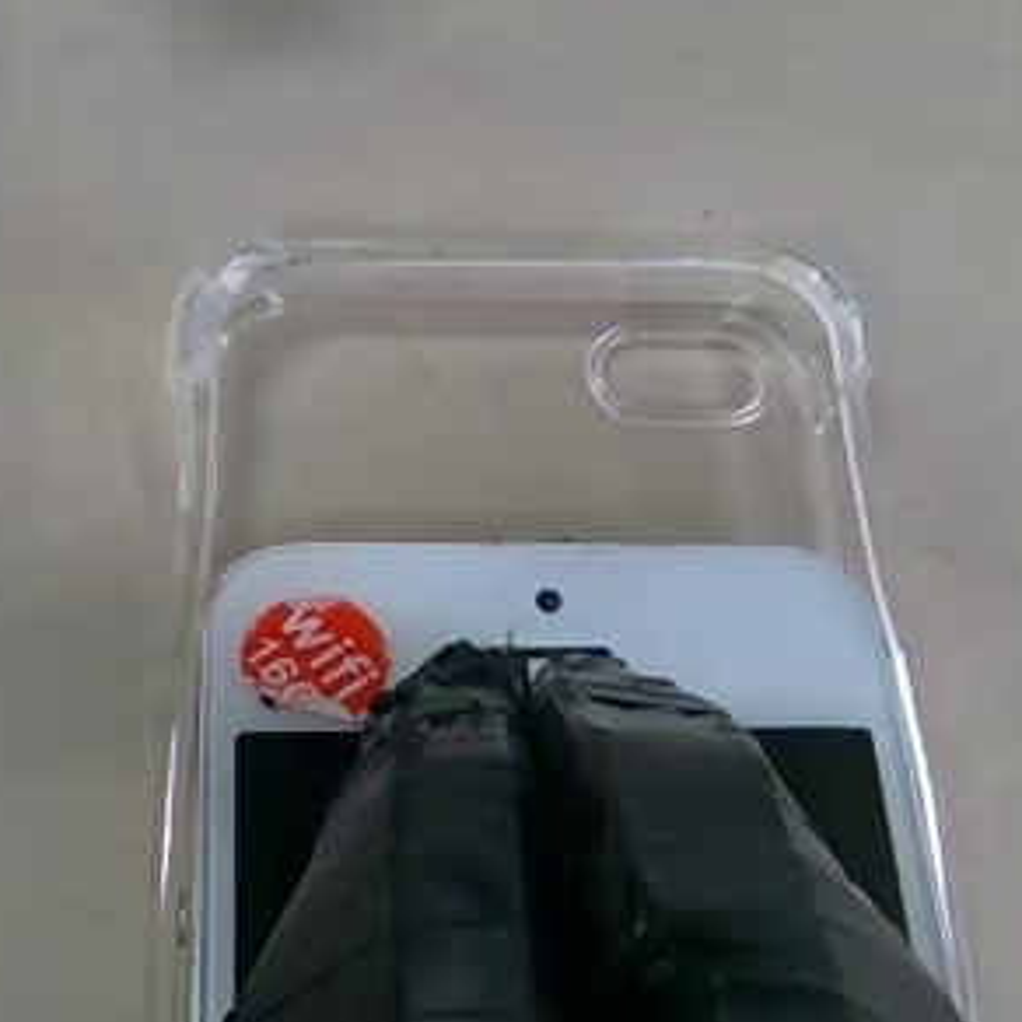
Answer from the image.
Based on the image, is the round red sticker more than 0.025m across? no
On the image's horizontal axis, does the round red sticker fall left or right of the white smartphone? left
